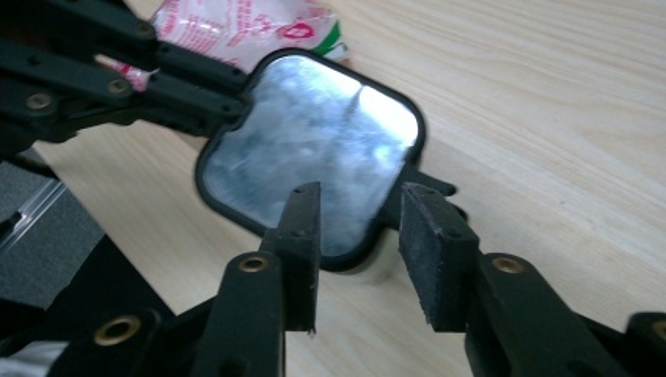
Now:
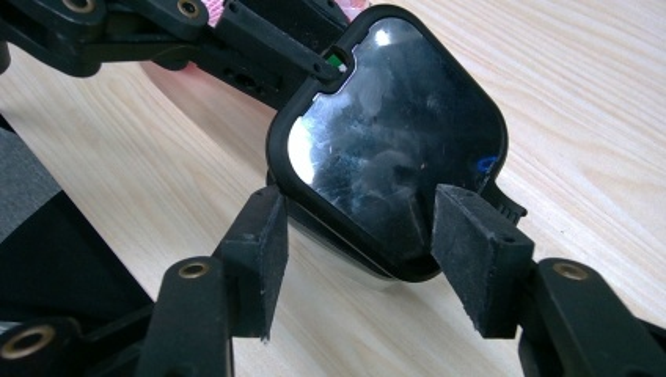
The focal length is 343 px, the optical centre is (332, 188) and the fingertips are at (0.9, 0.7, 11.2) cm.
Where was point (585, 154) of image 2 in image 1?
[583, 115]
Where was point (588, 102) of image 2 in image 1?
[583, 58]
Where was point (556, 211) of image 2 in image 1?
[554, 181]
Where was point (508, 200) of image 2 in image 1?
[435, 181]
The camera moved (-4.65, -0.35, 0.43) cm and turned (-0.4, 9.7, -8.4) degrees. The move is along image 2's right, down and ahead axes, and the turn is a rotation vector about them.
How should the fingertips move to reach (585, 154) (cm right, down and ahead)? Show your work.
Match in image 1: (583, 115)
Lens distortion: small
Corrected for the turn = (583, 115) rotated by (0.4, -9.7, 8.4) degrees = (510, 150)
Parallax in x = 510 - 585 = -75 px
Pixels from centre = 510 - 332 = 178 px
Depth = (focal length · move right - pixels from centre · move ahead) / parallax = (343 · (-4.65) - 178 · 0.43) / (-75) = (-1594.95 - 76.54) / (-75) = -1671.49 / (-75) = 22.3 cm
Right of the camera ≈ 16.6 cm
Down from the camera ≈ -2.2 cm
Offset = (right, down, depth) - fingertips = (16.6, -2.2, 22.3) - (0.9, 0.7, 11.2) = (15.7, -2.9, 11.1) cm
Between the fingers? no
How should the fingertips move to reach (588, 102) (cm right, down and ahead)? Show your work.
Match in image 1: (583, 58)
Lens distortion: small
Corrected for the turn = (583, 58) rotated by (0.4, -9.7, 8.4) degrees = (518, 99)
Parallax in x = 518 - 588 = -70 px
Pixels from centre = 518 - 332 = 186 px
Depth = (focal length · move right - pixels from centre · move ahead) / parallax = (343 · (-4.65) - 186 · 0.43) / (-70) = (-1594.95 - 79.98) / (-70) = -1674.93 / (-70) = 23.9 cm
Right of the camera ≈ 18.1 cm
Down from the camera ≈ -6.0 cm
Offset = (right, down, depth) - fingertips = (18.1, -6.0, 23.9) - (0.9, 0.7, 11.2) = (17.2, -6.7, 12.7) cm
Between the fingers? no
